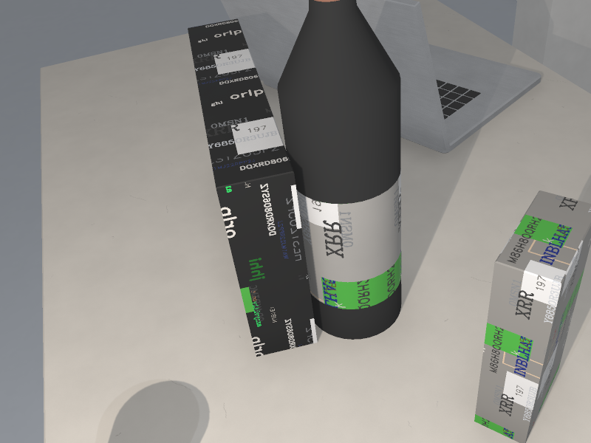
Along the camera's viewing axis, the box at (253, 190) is 0.438 m out.
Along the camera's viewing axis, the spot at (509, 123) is 0.798 m out.
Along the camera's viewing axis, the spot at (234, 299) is 0.608 m out.
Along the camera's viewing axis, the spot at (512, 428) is 0.454 m out.
